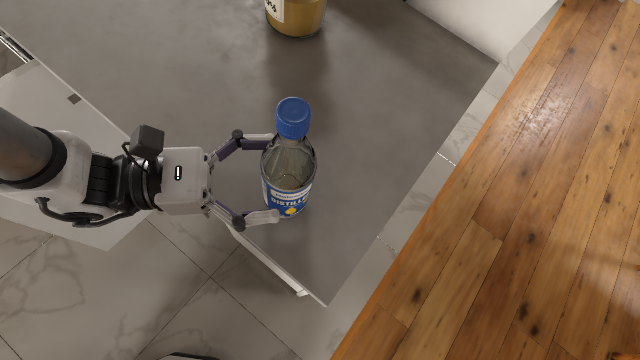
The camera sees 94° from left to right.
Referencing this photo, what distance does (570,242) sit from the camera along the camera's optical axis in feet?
5.058

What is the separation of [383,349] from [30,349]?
1313 mm

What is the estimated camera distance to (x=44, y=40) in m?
0.523

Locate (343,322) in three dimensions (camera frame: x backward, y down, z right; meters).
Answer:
(-1.256, 0.594, 0.098)

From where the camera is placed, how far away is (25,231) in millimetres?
1225

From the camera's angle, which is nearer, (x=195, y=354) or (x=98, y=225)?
(x=98, y=225)

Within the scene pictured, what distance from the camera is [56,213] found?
30.6 cm

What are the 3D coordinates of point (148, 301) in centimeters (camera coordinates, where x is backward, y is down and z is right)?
(-119.0, 48.0, -67.7)

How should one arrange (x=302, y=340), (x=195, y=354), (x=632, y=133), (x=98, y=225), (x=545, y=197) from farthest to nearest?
(x=632, y=133), (x=545, y=197), (x=302, y=340), (x=195, y=354), (x=98, y=225)

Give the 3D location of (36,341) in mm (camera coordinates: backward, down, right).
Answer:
(-1094, 586, -1029)

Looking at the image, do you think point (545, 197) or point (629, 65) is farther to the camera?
point (629, 65)

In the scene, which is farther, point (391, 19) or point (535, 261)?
point (535, 261)

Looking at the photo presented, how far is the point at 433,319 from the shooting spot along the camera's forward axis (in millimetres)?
1309

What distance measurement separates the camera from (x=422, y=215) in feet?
4.882

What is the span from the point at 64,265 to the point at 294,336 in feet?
3.143

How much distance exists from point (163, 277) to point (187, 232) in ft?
0.648

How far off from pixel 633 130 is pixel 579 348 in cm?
145.7

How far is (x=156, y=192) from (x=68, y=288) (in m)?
1.224

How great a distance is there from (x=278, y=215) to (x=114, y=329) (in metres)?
1.191

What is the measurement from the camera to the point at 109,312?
115.8 centimetres

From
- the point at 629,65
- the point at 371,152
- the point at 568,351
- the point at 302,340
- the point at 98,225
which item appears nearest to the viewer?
the point at 98,225

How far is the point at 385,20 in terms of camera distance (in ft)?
2.157

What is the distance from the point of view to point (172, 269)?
124.5cm
